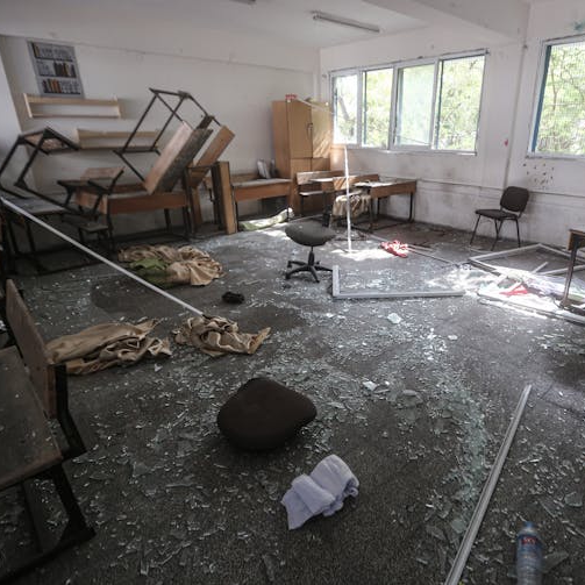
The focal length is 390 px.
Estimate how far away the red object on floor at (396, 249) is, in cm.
537.9
